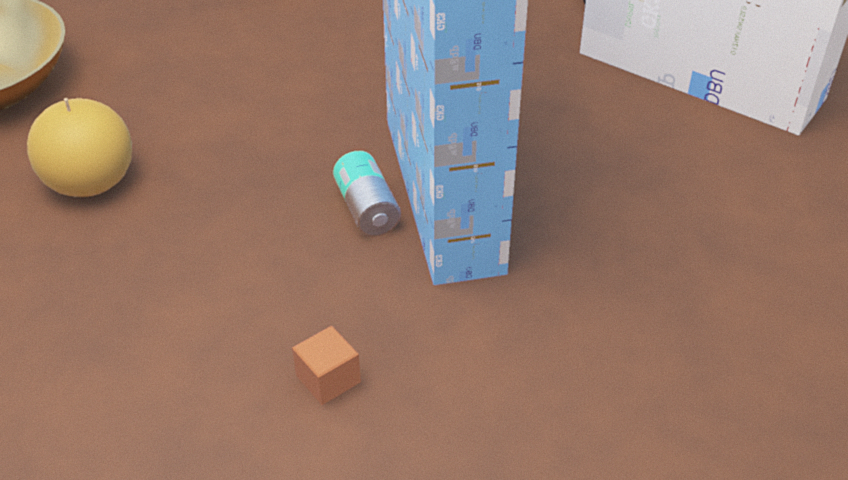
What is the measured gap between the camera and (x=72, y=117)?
73.6 cm

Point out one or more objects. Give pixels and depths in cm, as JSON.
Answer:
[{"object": "battery", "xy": [366, 194], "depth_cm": 72.9}]

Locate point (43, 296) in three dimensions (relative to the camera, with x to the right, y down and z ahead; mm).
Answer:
(-263, 39, 702)

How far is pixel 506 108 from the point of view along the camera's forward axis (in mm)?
613

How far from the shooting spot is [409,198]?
0.771 m

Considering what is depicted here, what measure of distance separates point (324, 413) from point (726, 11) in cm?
45.0

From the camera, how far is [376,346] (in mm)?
668

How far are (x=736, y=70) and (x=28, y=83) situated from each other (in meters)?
0.573

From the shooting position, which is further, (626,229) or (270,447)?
(626,229)

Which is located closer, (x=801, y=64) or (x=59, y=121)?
(x=59, y=121)

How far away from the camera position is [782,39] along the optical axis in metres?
0.786

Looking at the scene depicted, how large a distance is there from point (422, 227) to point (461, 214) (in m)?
0.063

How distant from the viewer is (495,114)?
2.015 feet

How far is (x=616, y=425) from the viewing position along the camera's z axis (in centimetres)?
62.2

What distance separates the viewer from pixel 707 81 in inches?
33.44

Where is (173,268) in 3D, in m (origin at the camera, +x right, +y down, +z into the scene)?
(-0.178, 0.020, 0.721)

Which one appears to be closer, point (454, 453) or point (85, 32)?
point (454, 453)

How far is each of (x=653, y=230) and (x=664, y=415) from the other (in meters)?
0.167
